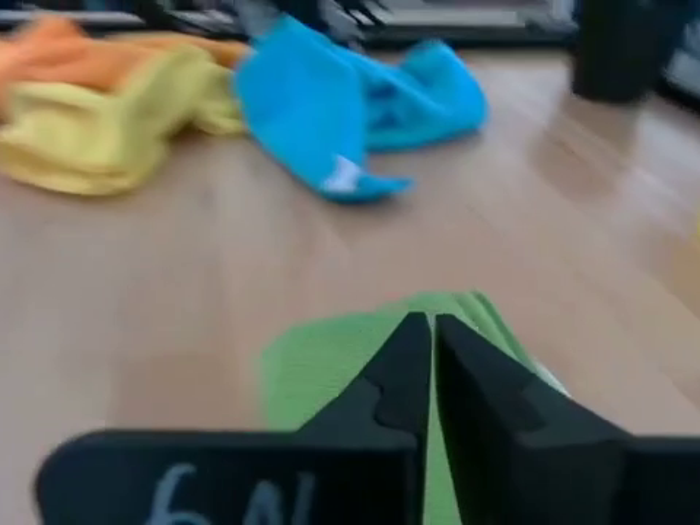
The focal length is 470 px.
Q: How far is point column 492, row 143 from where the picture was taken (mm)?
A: 387 mm
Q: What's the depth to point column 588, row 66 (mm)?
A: 456 mm
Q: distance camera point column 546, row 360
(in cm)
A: 20.9 cm
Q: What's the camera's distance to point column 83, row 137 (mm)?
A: 309 mm
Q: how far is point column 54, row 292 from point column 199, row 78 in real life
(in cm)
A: 20.2 cm
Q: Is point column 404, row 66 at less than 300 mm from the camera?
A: No
